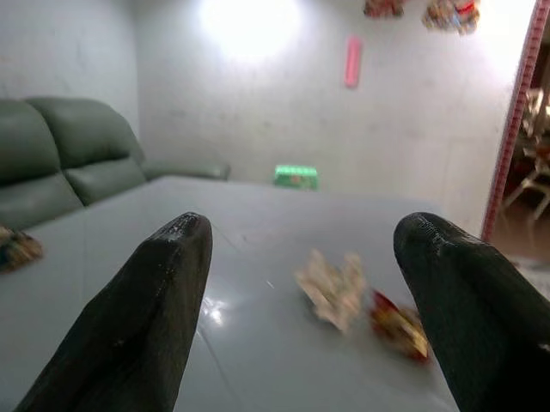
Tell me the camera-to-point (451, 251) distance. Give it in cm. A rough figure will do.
7
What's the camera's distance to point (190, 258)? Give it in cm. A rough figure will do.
8
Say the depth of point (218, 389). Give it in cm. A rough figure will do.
28
